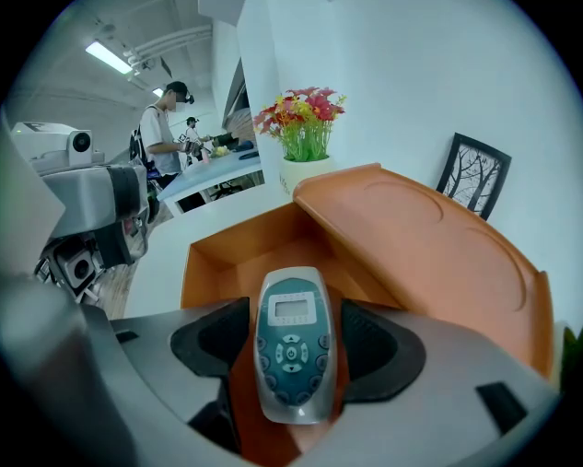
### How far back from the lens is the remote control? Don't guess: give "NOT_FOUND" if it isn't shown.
About 7.8 centimeters

